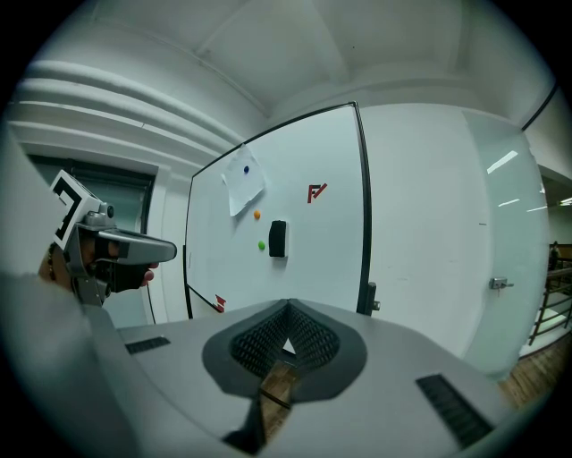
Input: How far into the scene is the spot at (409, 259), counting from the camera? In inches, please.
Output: 28.9 inches or so.
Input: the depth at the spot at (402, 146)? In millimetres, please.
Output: Somewhere near 775 millimetres.
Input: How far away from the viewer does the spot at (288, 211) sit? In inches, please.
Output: 17.2 inches, roughly.
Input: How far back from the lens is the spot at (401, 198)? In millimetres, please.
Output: It's about 788 millimetres away.
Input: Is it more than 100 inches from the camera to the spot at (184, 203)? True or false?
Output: false
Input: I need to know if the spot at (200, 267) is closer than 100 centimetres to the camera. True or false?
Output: true
